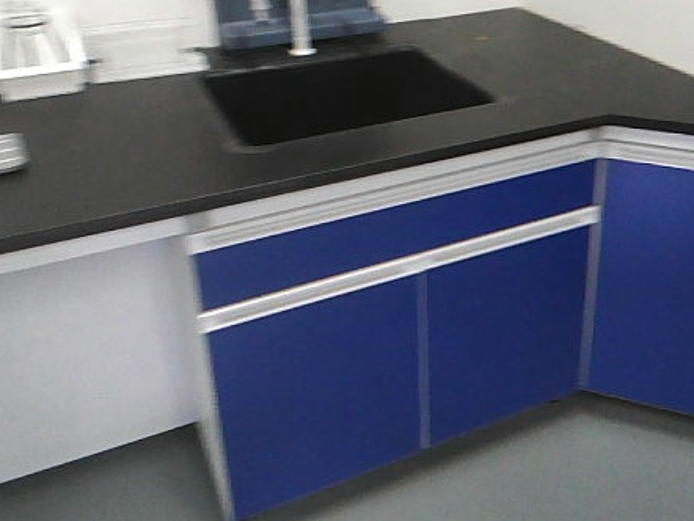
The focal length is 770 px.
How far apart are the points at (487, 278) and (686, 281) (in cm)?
42.0
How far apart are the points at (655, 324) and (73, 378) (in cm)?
120.3
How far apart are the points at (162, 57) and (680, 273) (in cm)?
116.6
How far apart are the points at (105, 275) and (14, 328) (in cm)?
18.6
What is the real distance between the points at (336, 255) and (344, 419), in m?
0.36
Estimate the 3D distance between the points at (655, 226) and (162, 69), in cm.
106.4
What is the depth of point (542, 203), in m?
1.47
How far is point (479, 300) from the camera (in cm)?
150.3
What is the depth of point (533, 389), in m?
1.68
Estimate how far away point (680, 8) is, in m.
1.61
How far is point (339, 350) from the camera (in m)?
1.39
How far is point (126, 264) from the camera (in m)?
1.53
